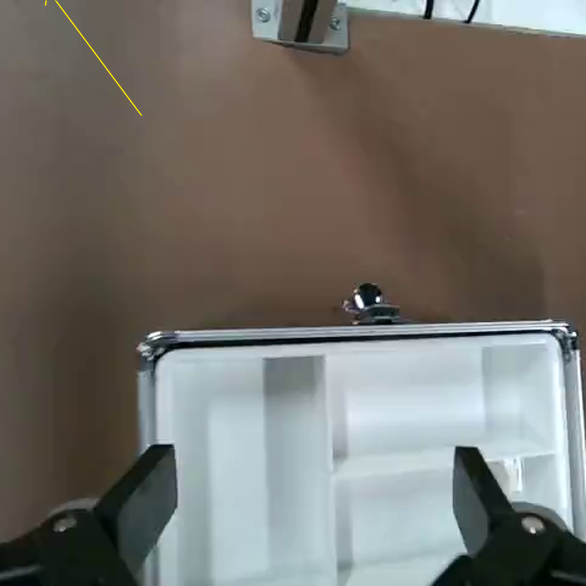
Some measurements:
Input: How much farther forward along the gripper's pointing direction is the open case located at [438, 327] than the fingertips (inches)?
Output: 4.6 inches.
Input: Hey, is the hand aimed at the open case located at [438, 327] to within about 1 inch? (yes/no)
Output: No.
